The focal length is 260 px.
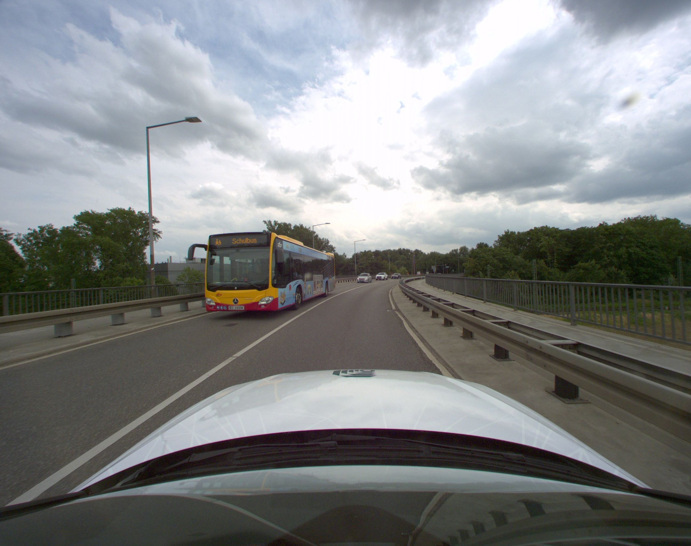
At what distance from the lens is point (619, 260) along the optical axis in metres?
70.0

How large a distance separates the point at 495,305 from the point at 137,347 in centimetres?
1076

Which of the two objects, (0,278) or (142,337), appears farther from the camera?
(0,278)

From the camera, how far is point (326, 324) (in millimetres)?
7657

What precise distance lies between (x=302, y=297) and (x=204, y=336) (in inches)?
223

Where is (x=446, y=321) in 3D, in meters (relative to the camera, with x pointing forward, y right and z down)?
(6.83, 2.54, 1.30)

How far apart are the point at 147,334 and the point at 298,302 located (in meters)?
5.52

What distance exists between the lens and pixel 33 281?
76200 millimetres

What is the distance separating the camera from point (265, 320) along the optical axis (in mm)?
8450

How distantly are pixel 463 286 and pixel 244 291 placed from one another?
1051 cm

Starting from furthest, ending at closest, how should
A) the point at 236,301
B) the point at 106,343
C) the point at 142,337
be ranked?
1. the point at 236,301
2. the point at 142,337
3. the point at 106,343

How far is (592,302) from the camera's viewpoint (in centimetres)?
544

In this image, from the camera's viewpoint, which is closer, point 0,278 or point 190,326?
point 190,326

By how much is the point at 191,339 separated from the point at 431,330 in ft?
18.5

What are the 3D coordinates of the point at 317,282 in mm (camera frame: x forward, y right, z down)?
(14560, -1821, 597)

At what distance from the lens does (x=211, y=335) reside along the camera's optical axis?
6.27m

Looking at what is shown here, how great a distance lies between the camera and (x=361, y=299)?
15.2m

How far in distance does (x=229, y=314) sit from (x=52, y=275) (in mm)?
98168

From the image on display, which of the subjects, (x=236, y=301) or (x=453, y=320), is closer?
(x=453, y=320)

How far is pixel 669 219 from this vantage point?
252ft

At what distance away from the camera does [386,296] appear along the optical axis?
56.9 ft

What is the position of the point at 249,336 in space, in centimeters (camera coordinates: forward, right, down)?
(615, -240, 152)

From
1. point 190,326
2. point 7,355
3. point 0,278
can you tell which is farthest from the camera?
point 0,278
